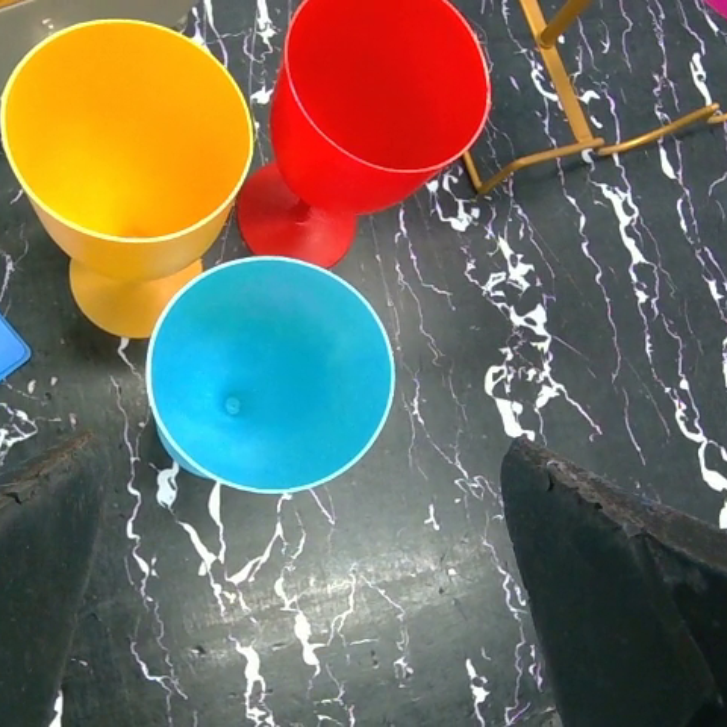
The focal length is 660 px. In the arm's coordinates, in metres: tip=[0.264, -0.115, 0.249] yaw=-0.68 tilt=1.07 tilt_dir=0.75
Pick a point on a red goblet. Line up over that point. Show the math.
Red goblet: at (380, 97)
Where the gripper would land: (243, 463)
Error right in the image ≈ 0.065 m
Error up in the image ≈ 0.172 m
Image right, in the arm's axes = (cos(yaw), sin(yaw)) = (cos(-0.68), sin(-0.68)) = (0.778, -0.629)
Image up, in the arm's axes = (-sin(yaw), cos(yaw)) = (0.629, 0.778)
Move = error right × image right + error up × image up = 0.065 × (0.778, -0.629) + 0.172 × (0.629, 0.778) = (0.159, 0.093) m
Goal = tip + move = (0.264, -0.115) + (0.159, 0.093) = (0.423, -0.022) m
Length of the move = √(0.159² + 0.093²) = 0.184 m
Lined up before the move (within 0.02 m)? 0.184 ≥ 0.02, so no
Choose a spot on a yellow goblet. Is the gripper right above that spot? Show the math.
Yellow goblet: at (126, 127)
Where the gripper would land: (243, 463)
Error right in the image ≈ -0.049 m
Error up in the image ≈ 0.140 m
Image right, in the arm's axes = (cos(yaw), sin(yaw)) = (cos(-0.68), sin(-0.68)) = (0.778, -0.629)
Image up, in the arm's axes = (-sin(yaw), cos(yaw)) = (0.629, 0.778)
Move = error right × image right + error up × image up = -0.049 × (0.778, -0.629) + 0.140 × (0.629, 0.778) = (0.050, 0.140) m
Goal = tip + move = (0.264, -0.115) + (0.050, 0.140) = (0.314, 0.025) m
Length of the move = √(0.050² + 0.140²) = 0.149 m
Lined up (within 0.02 m)? 0.149 ≥ 0.02, so no
